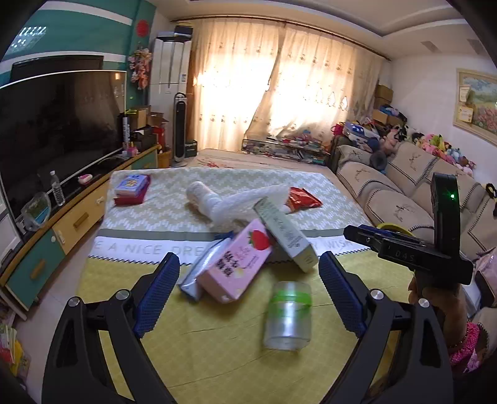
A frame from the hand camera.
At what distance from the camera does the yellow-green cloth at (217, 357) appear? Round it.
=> 16 centimeters
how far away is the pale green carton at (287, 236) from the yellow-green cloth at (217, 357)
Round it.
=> 18 centimeters
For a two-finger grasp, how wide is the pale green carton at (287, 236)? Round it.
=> 3 centimeters
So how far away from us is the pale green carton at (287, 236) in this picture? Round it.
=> 25 centimeters
